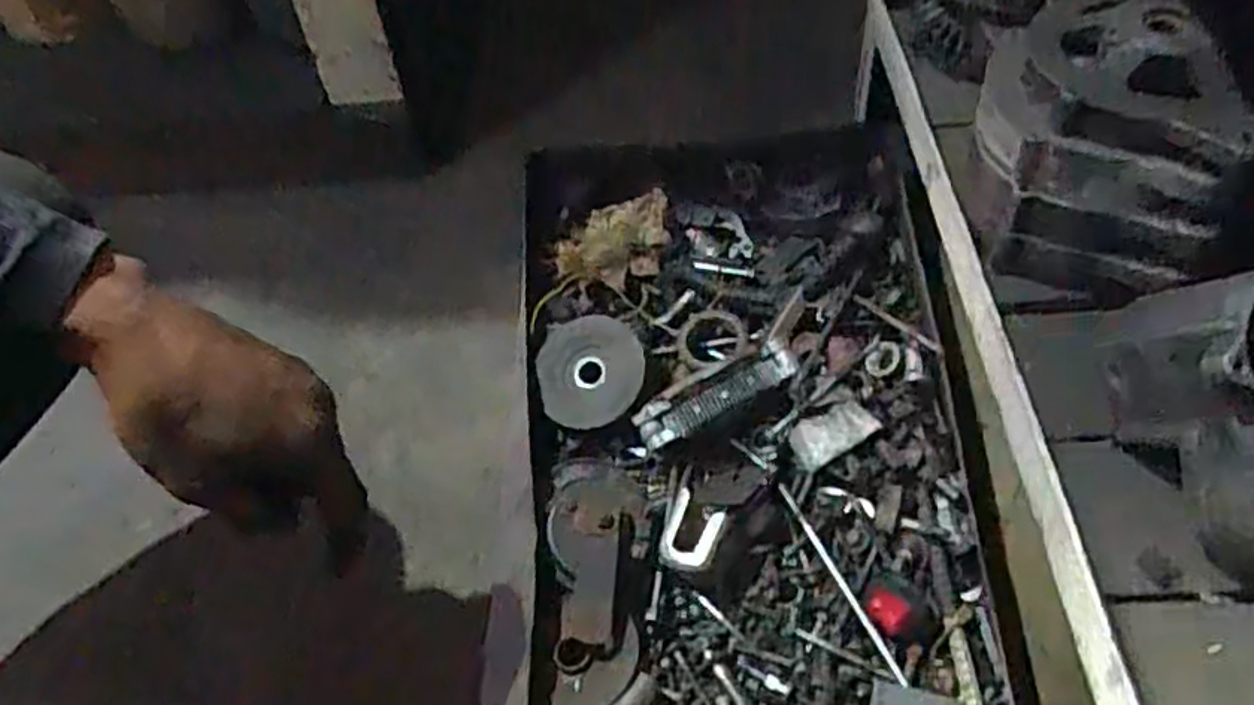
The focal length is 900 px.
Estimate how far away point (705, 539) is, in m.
0.533
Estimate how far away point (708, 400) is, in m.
0.573
